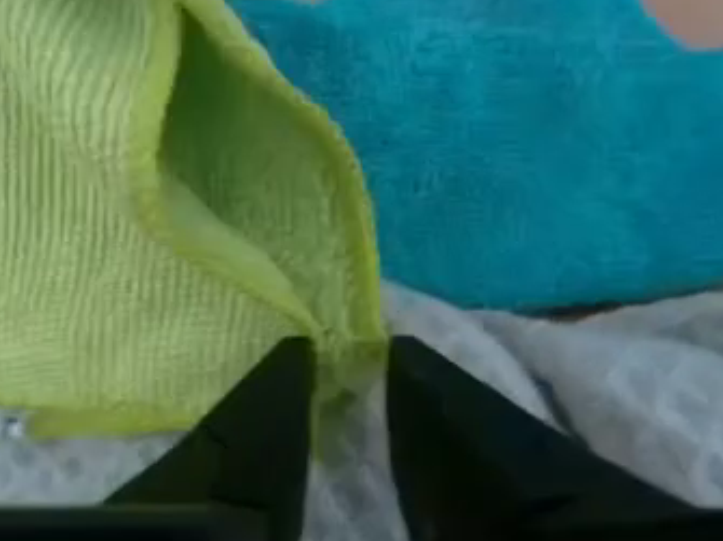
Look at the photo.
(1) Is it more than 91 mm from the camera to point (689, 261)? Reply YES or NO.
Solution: YES
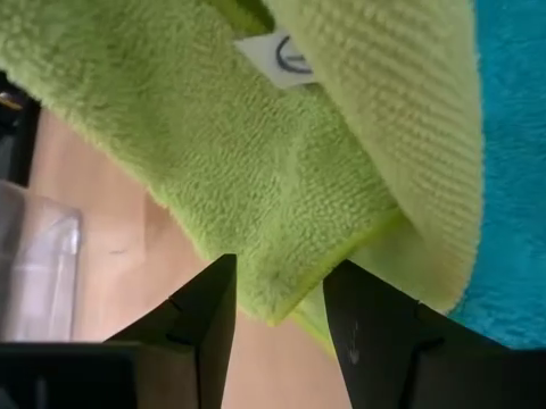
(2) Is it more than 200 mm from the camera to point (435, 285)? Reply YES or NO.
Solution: NO
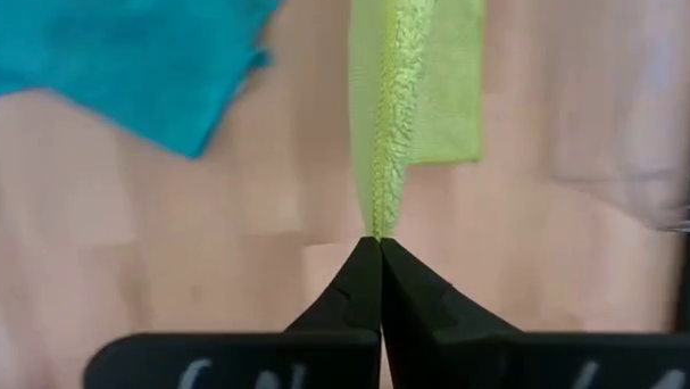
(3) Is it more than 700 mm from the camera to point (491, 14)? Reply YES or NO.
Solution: NO
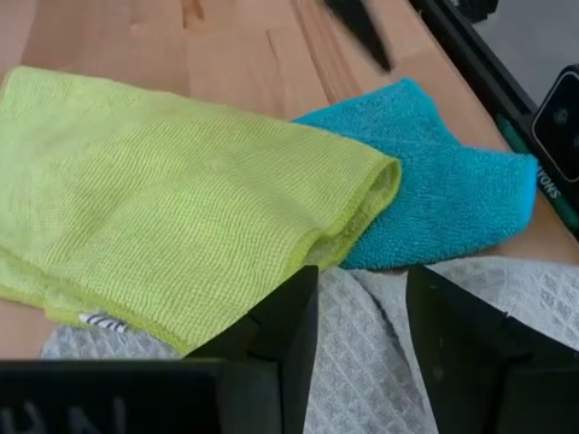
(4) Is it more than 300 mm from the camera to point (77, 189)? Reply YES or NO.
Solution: NO
